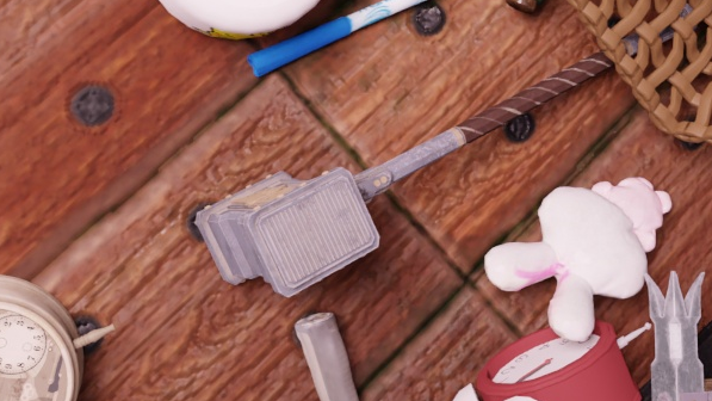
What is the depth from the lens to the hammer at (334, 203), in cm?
60.4
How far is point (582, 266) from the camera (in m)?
0.615
